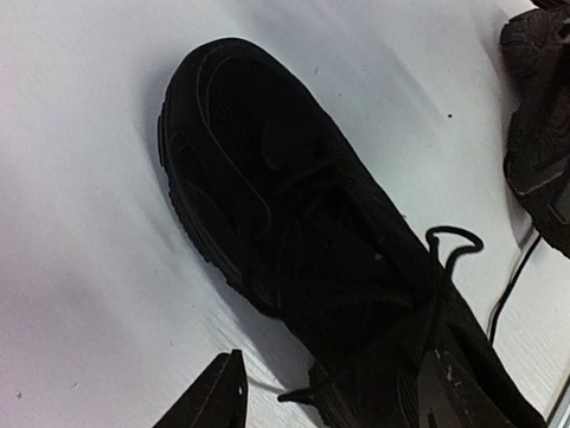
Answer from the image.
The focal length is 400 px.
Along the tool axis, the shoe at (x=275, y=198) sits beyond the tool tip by eight centimetres.
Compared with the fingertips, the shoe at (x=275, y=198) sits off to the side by three centimetres to the left.
